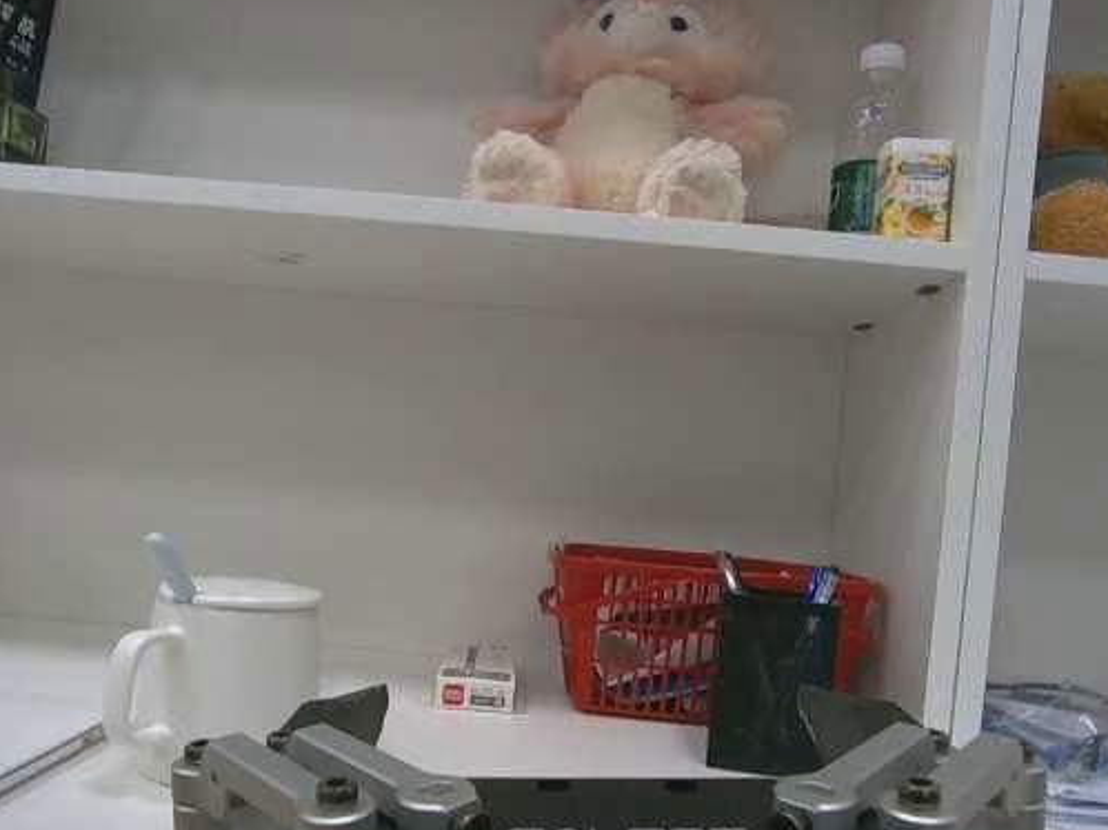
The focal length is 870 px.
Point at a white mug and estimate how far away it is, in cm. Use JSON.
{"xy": [220, 664], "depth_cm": 42.5}
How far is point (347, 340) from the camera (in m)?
0.806
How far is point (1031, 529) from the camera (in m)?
0.803
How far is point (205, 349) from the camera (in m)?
0.809
